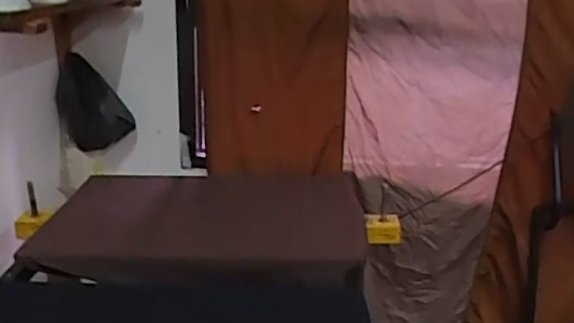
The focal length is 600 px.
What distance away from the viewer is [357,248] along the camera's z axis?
134.4 centimetres

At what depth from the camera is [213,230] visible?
127.9cm

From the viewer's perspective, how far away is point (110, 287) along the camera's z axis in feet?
3.237

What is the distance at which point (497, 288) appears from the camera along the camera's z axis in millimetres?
1733

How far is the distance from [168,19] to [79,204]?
527 millimetres

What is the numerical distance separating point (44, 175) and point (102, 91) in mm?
259

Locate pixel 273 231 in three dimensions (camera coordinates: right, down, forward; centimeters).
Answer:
(-2.9, 14.7, 125.7)

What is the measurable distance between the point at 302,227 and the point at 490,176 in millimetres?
591

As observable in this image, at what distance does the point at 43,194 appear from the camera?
1.523 metres

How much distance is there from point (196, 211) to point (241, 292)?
342 mm

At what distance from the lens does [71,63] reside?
1454 mm

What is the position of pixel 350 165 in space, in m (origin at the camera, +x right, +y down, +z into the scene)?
(0.178, 0.012, 1.670)

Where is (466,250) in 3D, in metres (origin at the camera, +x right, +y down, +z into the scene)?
(0.501, 0.249, 1.658)

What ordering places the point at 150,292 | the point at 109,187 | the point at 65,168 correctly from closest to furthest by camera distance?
1. the point at 150,292
2. the point at 109,187
3. the point at 65,168

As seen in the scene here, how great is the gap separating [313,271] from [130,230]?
472mm

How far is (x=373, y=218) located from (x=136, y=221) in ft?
1.650

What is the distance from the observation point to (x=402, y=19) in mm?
1453

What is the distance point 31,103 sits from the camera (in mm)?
1361

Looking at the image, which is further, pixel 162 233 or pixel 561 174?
pixel 561 174

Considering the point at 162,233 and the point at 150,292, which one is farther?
the point at 162,233

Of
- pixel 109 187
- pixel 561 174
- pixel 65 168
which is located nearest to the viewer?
pixel 109 187

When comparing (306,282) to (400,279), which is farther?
(400,279)

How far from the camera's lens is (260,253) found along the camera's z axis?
1286 mm
